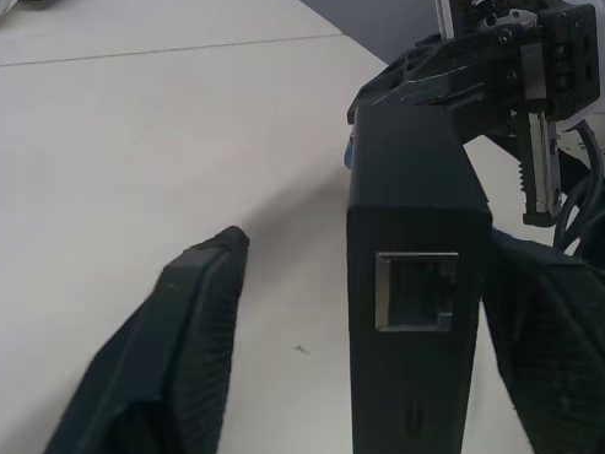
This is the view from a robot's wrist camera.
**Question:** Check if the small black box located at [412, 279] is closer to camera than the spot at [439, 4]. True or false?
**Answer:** true

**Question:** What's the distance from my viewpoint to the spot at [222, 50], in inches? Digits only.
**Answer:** 16.2

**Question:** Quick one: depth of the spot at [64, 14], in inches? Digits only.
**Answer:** 13.0

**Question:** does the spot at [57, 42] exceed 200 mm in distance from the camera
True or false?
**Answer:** true

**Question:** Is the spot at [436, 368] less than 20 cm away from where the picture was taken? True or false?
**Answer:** true

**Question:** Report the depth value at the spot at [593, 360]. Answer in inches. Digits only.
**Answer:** 2.4

